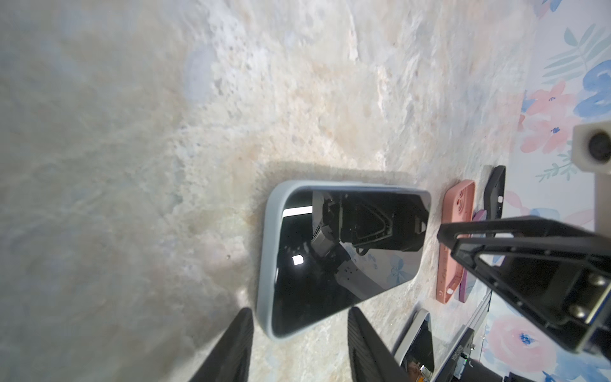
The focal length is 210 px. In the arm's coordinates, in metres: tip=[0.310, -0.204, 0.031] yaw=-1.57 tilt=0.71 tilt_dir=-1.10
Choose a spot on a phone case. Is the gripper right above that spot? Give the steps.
Phone case: pixel (266, 251)
Going straight down, the gripper lands at: (286, 308)
Error right in the image ≈ -0.007 m
Error up in the image ≈ 0.026 m
Image right, in the arm's axes = (cos(yaw), sin(yaw)) = (cos(-1.57), sin(-1.57)) = (0.001, -1.000)
Image up, in the arm's axes = (-sin(yaw), cos(yaw)) = (1.000, 0.001)
Move = error right × image right + error up × image up = -0.007 × (0.001, -1.000) + 0.026 × (1.000, 0.001) = (0.026, 0.007) m
Goal = tip + move = (0.310, -0.204) + (0.026, 0.007) = (0.336, -0.197) m
Distance to move = √(0.026² + 0.007²) = 0.027 m
Lined up (within 0.02 m)? 0.027 ≥ 0.02, so no
